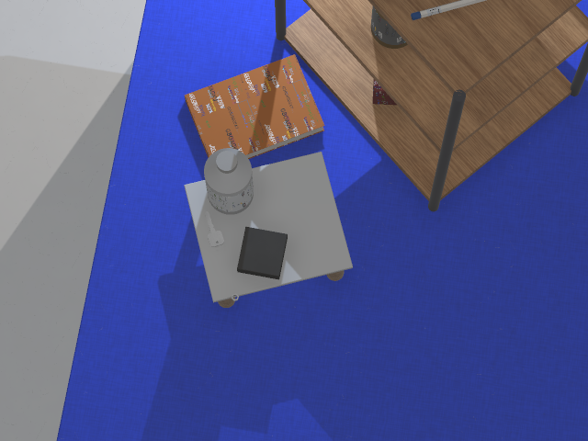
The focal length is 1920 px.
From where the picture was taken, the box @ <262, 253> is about 9.3ft away.
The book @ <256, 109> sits 9.7ft from the camera.
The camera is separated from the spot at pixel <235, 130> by 9.7ft.
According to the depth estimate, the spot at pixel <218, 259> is 9.3ft from the camera.
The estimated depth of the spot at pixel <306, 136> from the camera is 9.8ft.
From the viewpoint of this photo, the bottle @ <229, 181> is 9.0ft away.
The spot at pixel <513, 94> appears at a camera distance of 8.9ft.
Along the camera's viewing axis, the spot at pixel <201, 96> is 9.8ft out.
